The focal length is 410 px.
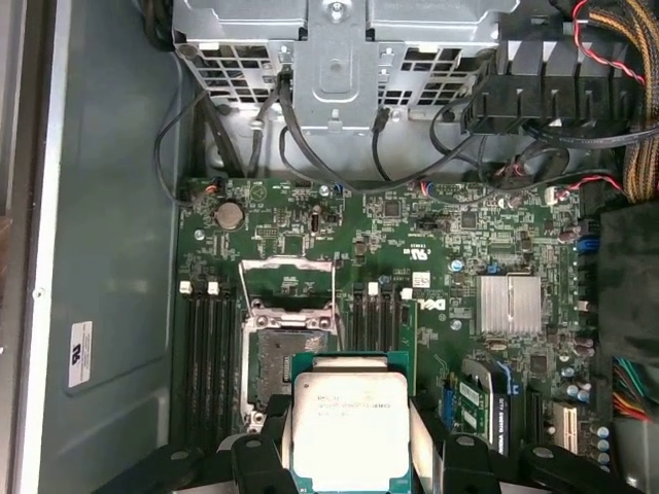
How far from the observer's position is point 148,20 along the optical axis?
24.9cm

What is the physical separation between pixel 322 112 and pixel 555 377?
0.826 feet

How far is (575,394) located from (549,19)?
0.252 metres

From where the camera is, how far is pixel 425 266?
30.7 centimetres

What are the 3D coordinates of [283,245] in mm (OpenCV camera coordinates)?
(-33, -5, 310)

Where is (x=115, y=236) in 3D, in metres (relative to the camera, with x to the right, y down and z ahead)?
(-0.119, -0.009, 0.229)

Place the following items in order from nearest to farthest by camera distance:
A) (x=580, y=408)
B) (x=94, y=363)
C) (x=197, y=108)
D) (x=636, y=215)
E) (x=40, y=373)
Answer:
(x=40, y=373), (x=94, y=363), (x=636, y=215), (x=580, y=408), (x=197, y=108)

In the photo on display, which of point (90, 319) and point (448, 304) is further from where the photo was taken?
point (448, 304)

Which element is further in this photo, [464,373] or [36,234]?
[464,373]

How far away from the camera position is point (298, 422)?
0.153m

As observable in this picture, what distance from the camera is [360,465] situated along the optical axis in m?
0.151

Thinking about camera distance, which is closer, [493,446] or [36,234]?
[36,234]

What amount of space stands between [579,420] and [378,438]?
0.222m

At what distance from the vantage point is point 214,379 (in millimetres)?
301

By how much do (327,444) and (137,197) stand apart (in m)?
0.189

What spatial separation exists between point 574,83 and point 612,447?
256 millimetres

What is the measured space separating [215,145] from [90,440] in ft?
0.733

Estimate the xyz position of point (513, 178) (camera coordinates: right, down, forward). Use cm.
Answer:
(13.9, -5.5, 30.4)

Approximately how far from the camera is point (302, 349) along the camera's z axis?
30.2 centimetres

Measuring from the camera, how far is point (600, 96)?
0.791ft

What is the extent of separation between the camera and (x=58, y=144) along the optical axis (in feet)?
0.544

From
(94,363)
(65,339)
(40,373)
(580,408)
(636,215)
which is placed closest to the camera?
(40,373)

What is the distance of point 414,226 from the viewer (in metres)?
0.309
